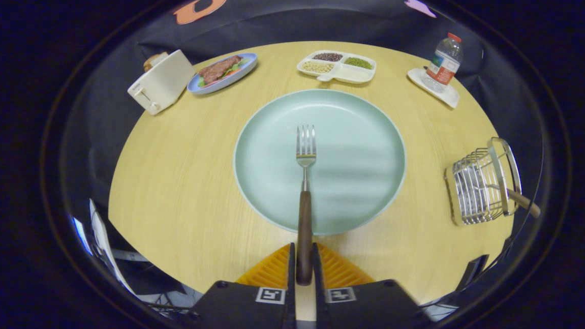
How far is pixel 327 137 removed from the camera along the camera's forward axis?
0.677 feet

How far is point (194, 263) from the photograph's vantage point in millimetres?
154

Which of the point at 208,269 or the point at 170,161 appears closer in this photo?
the point at 208,269

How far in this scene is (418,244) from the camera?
0.127 meters

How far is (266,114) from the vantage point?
0.223 metres

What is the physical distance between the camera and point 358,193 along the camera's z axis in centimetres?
16.4

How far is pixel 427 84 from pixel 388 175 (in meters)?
0.321

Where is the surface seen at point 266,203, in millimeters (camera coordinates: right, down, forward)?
(-29, 47, 169)

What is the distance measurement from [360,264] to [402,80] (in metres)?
0.419

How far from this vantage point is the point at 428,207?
0.145 meters

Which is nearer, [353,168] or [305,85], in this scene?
[353,168]

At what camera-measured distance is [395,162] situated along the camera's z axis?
166 mm

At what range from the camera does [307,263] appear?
112 millimetres

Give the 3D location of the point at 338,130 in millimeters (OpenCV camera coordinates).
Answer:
(60, -52, 208)

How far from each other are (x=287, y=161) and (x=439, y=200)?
21.3 cm

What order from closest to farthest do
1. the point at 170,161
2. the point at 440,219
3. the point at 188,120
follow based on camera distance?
the point at 440,219 < the point at 170,161 < the point at 188,120

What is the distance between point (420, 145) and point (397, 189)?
0.114 meters

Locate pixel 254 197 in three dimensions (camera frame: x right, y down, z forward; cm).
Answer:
(-4.1, 4.0, 17.1)

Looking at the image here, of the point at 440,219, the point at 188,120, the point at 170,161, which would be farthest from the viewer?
the point at 188,120

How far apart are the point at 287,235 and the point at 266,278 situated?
0.269ft

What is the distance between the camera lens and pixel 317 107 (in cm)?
23.2

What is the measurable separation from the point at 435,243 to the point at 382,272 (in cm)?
8.5

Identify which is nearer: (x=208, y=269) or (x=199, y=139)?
(x=208, y=269)
